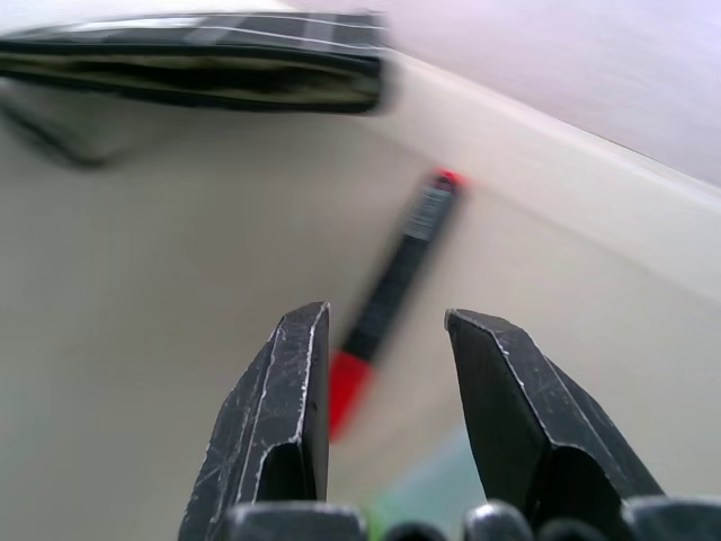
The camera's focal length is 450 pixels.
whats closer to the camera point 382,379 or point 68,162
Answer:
point 382,379
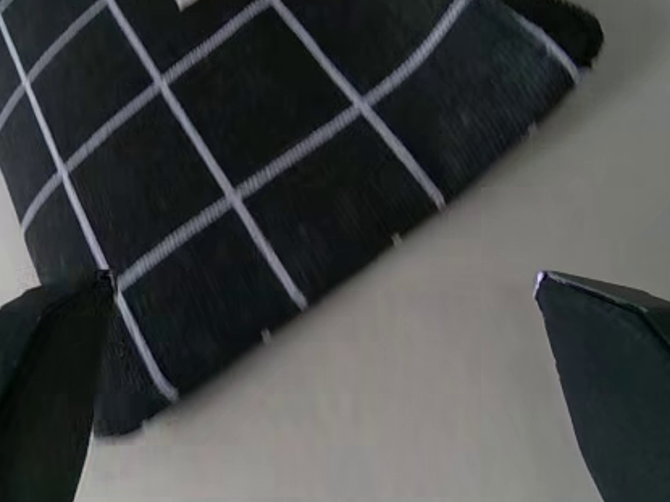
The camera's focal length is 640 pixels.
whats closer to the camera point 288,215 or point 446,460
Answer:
point 446,460
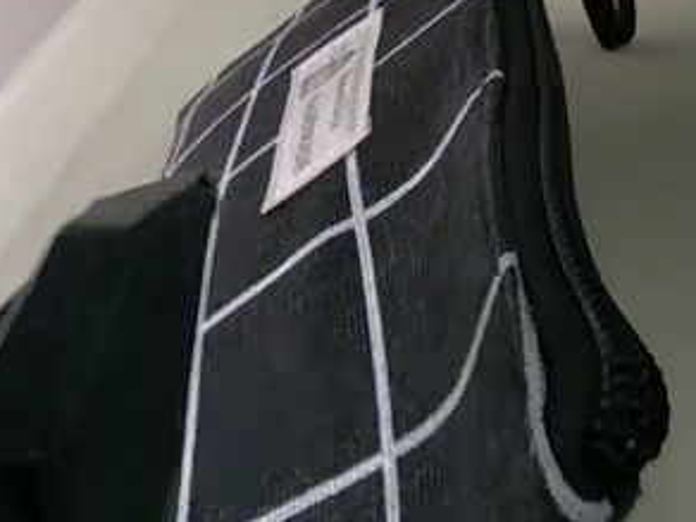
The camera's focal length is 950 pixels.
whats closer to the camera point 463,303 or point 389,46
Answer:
point 463,303
